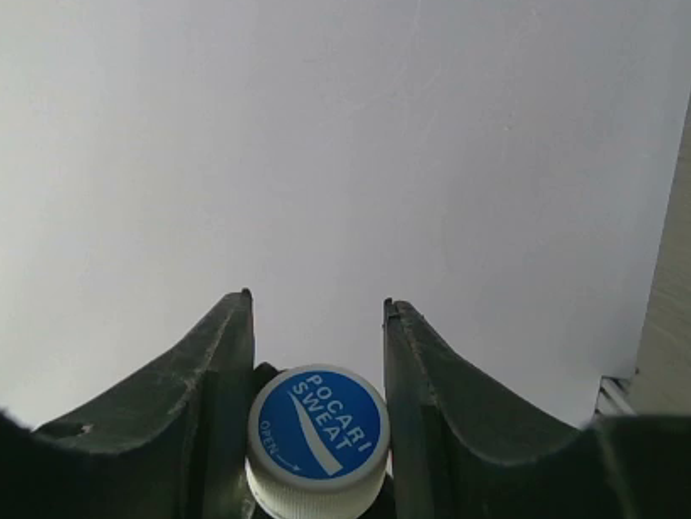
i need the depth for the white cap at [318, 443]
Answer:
I'd estimate 131 mm.
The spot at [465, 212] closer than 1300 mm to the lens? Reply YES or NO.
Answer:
YES.
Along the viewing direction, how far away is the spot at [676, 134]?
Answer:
Its depth is about 759 mm.
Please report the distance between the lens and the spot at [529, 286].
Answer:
811 mm from the camera.
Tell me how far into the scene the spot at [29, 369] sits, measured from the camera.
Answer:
878 mm, roughly.
